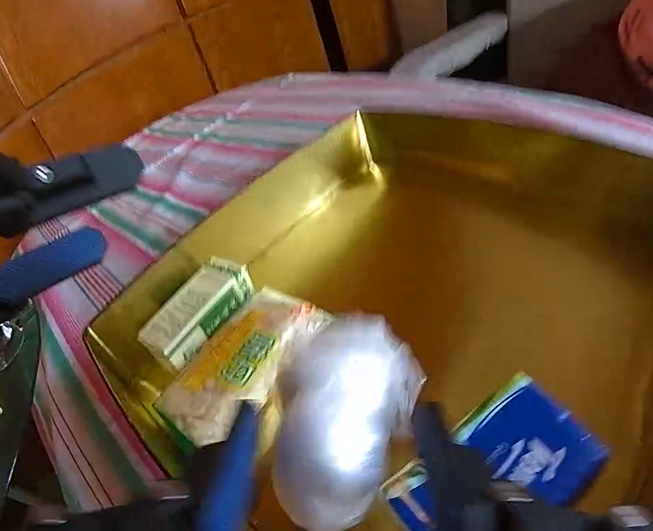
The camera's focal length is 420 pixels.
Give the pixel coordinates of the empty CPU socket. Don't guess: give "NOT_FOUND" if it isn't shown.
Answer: NOT_FOUND
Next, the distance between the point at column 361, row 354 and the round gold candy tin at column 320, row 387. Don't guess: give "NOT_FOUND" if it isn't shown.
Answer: NOT_FOUND
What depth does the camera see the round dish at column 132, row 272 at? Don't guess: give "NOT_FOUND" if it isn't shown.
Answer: NOT_FOUND
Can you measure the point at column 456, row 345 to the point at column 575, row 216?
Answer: Approx. 129 mm.
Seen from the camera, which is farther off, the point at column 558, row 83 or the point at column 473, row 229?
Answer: The point at column 558, row 83.
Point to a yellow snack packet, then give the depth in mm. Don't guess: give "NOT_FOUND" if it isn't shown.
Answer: column 231, row 376, 190 mm
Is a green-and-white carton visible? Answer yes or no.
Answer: Yes.
